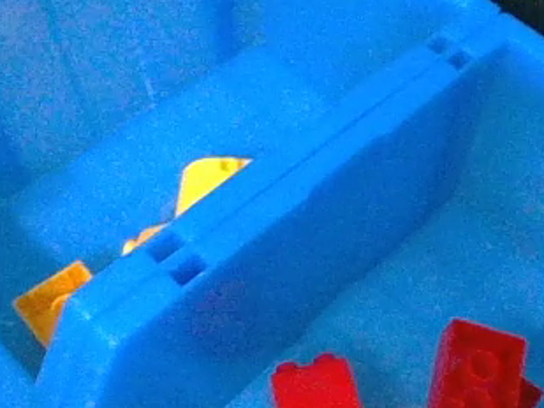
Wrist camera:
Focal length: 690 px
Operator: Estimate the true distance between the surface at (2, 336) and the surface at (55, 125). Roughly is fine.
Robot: 10cm
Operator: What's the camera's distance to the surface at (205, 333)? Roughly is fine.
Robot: Close to 24cm.
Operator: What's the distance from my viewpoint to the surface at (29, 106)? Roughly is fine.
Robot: It's about 34cm away.
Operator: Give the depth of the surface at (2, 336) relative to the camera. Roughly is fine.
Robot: Roughly 32cm.
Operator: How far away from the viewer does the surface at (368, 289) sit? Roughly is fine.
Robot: Close to 33cm.
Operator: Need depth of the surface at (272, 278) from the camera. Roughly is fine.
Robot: About 25cm from the camera.
